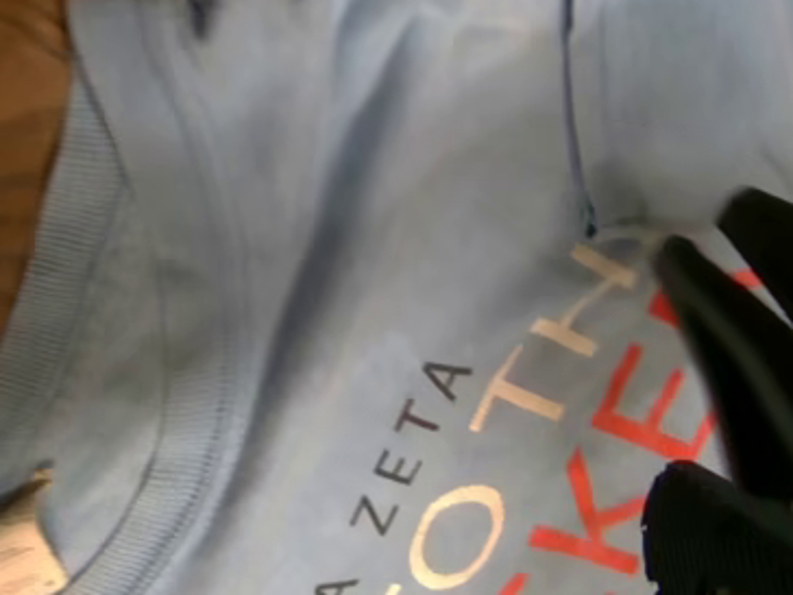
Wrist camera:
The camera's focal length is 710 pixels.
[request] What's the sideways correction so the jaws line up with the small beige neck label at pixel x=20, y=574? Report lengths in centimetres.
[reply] Just about 7 cm to the left.
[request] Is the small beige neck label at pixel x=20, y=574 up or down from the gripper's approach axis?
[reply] Move down.
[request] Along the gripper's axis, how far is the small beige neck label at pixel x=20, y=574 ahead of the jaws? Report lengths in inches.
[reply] Approximately 2 in.
